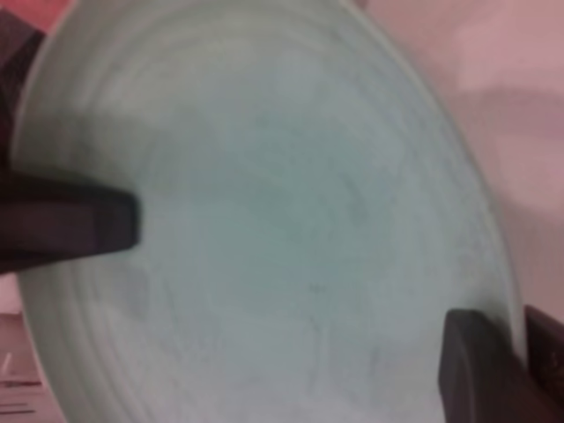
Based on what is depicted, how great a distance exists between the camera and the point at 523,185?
22.2 centimetres

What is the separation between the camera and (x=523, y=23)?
235mm

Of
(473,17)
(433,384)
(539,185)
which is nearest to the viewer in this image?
(433,384)

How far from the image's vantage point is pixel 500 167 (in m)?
0.231

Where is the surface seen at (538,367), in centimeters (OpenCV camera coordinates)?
(5.4, 3.2, 11.3)

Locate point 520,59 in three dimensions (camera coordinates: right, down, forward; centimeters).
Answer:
(10.5, -6.8, 23.3)

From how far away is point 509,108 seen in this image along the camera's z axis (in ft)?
0.765

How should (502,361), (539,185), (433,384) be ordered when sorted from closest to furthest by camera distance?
(502,361), (433,384), (539,185)

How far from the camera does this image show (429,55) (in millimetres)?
270

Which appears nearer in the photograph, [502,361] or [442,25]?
[502,361]

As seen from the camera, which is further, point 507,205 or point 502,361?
point 507,205

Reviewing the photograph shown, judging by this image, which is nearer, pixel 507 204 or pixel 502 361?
pixel 502 361

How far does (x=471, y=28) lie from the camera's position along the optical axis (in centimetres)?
25.4

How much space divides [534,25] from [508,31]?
12 millimetres

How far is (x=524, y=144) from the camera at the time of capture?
225mm

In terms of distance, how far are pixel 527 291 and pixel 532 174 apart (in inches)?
1.86

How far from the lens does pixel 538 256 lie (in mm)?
213

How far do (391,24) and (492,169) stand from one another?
0.107 meters

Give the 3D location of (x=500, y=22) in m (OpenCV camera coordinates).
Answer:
(0.101, -0.087, 0.243)

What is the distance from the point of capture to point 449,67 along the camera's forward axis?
0.260 m

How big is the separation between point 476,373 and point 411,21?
230 mm

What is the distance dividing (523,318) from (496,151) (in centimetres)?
13.4
